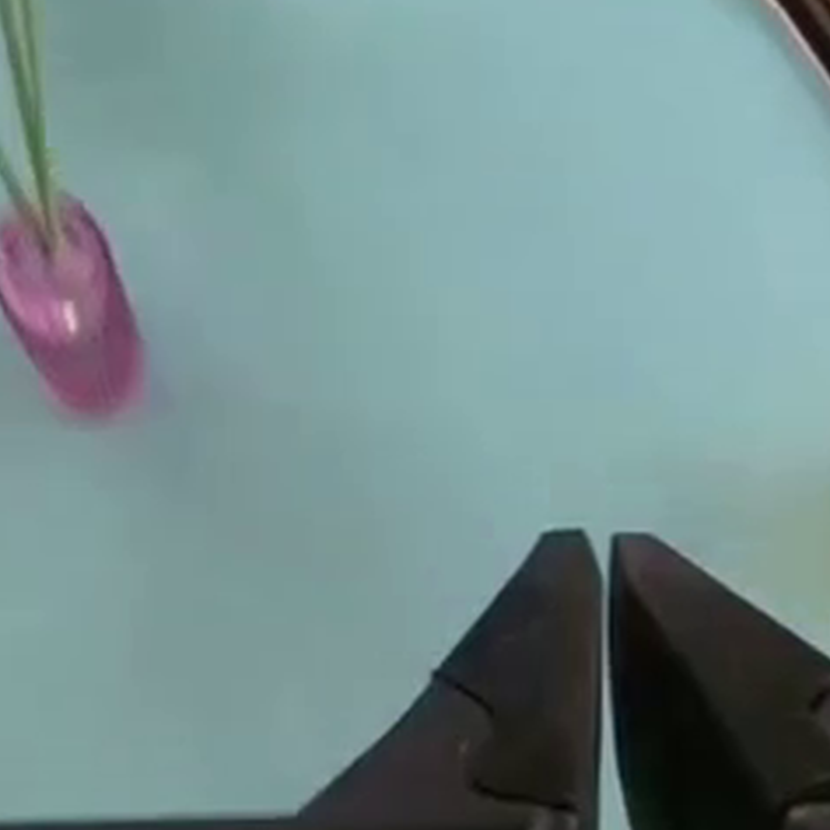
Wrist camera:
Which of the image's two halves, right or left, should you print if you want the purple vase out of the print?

right

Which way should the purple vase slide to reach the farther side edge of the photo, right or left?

right

